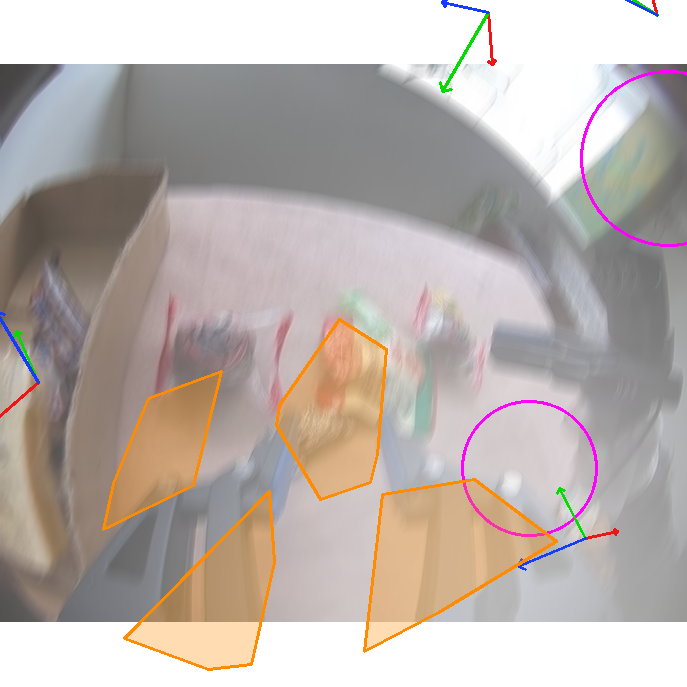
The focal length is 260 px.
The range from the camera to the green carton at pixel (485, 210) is 73 cm.
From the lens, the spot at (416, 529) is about 14 cm away.
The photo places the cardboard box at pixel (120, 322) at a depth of 10 cm.
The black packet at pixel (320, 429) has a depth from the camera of 14 cm.
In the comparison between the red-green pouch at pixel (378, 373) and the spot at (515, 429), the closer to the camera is the red-green pouch at pixel (378, 373).
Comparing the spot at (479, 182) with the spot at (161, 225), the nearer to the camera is the spot at (161, 225).
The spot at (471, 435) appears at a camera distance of 19 cm.
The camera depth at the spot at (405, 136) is 52 cm.
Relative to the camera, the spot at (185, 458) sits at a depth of 11 cm.
